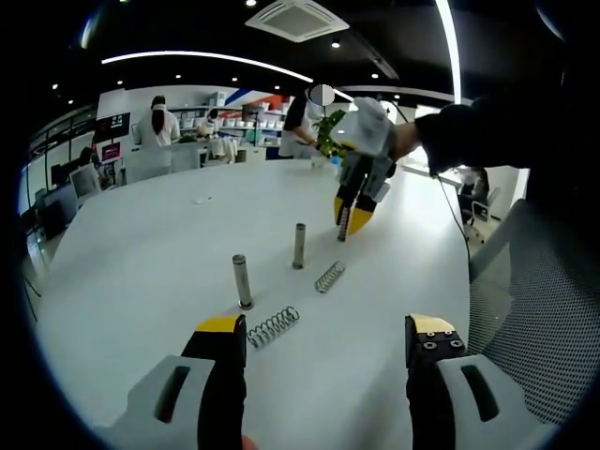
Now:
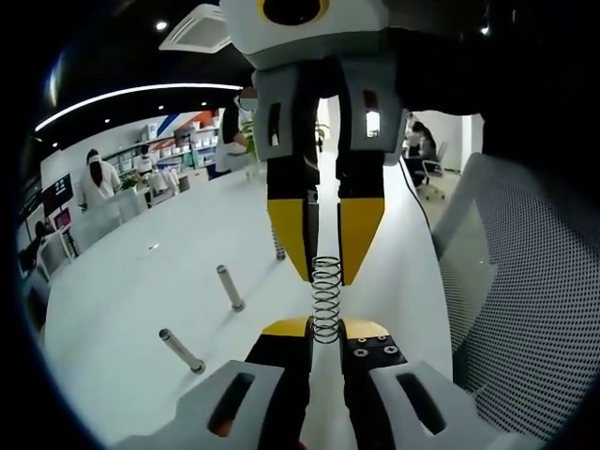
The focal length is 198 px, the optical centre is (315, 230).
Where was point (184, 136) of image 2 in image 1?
[251, 112]
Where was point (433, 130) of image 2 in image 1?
[489, 174]
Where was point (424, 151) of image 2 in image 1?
[476, 192]
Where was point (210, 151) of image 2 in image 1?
[273, 134]
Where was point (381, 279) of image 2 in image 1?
[421, 281]
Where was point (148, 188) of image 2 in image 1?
[205, 150]
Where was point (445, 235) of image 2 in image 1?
[479, 265]
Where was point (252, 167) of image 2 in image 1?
[319, 159]
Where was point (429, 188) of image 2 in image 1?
[472, 230]
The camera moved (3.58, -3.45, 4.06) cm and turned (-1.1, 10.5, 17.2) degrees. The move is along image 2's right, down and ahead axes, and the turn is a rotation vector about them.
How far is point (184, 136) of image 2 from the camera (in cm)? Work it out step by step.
Match in image 1: (251, 112)
Lens distortion: too large to triangulate
Estimated depth ≈ 272.7 cm
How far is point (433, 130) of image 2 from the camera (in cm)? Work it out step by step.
Match in image 1: (489, 174)
Lens distortion: too large to triangulate
Estimated depth ≈ 339.0 cm
